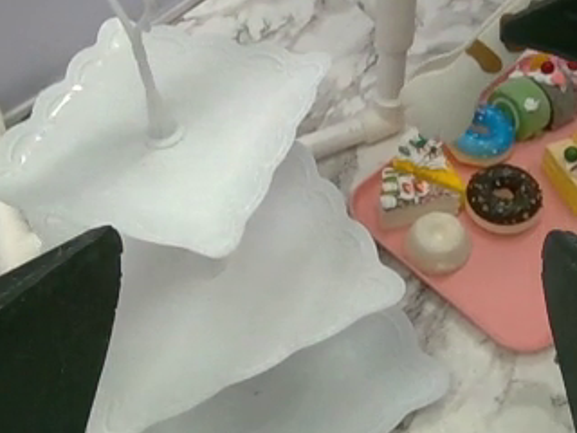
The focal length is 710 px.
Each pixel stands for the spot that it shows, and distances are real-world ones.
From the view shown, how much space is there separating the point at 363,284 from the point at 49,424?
33.2cm

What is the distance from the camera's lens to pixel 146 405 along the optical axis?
41.2cm

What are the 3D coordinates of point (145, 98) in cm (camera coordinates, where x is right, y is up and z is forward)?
(-7.8, 6.5, 39.4)

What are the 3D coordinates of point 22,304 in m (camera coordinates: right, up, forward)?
(-0.039, -0.013, 0.111)

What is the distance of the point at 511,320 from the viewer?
22.42 inches

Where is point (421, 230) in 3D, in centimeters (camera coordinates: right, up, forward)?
(11.4, -1.1, 59.9)

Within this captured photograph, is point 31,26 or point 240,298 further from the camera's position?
point 31,26

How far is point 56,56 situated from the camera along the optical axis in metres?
0.782

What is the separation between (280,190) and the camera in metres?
0.505

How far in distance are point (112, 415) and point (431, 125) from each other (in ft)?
0.793

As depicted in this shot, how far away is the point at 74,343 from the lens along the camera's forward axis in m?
0.131

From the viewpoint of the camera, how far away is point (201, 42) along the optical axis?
1.372 ft

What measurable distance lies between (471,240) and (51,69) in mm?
488

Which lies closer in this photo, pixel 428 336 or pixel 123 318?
pixel 123 318

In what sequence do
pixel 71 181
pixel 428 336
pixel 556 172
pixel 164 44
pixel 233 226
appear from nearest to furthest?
pixel 233 226
pixel 71 181
pixel 164 44
pixel 428 336
pixel 556 172

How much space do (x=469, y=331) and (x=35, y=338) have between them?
499 millimetres

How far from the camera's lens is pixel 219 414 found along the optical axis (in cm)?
55.1

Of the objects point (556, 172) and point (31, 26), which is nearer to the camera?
point (556, 172)

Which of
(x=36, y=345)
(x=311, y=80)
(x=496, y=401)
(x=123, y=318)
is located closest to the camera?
(x=36, y=345)

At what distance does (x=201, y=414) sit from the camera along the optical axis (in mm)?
554

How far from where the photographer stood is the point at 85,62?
407 millimetres

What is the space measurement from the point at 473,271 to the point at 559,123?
0.192 meters

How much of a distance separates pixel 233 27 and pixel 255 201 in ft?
1.758
